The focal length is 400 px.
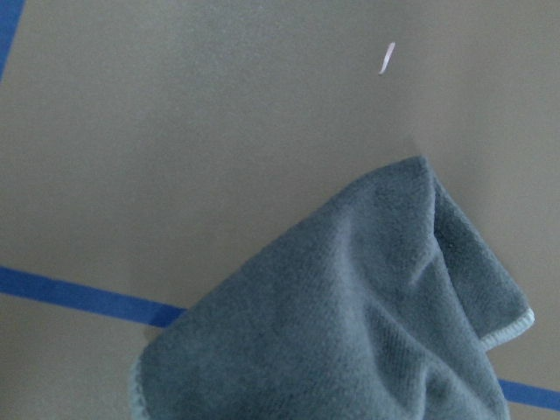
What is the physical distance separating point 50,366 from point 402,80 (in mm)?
191

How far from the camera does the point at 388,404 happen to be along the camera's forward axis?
0.456 feet

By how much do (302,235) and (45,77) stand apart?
114 millimetres

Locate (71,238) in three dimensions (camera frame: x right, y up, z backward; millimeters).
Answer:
(-82, -12, -158)

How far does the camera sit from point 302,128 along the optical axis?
0.175 meters

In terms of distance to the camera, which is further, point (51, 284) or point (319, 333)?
point (51, 284)

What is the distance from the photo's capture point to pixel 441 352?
0.173 m

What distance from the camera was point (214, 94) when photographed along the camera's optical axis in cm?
16.6

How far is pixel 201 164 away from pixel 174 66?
41mm

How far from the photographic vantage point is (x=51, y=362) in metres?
0.160

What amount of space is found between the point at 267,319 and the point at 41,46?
132 millimetres

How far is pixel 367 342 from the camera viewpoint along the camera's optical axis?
14.8cm

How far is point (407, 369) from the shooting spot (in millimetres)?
150

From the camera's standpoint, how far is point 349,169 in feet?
0.593

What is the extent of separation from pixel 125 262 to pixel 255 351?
6.5 centimetres

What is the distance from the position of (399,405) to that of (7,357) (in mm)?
149

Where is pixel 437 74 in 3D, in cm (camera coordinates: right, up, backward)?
(7.2, 6.2, -18.6)

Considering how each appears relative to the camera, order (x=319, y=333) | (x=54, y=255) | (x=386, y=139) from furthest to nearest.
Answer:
(x=386, y=139) > (x=54, y=255) > (x=319, y=333)

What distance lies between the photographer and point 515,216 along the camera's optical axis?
7.92 inches

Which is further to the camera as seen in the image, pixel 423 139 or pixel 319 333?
pixel 423 139

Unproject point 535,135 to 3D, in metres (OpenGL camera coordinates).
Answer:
(0.126, 0.037, -0.200)

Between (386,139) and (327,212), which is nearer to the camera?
(327,212)

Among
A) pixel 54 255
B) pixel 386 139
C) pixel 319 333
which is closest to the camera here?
pixel 319 333
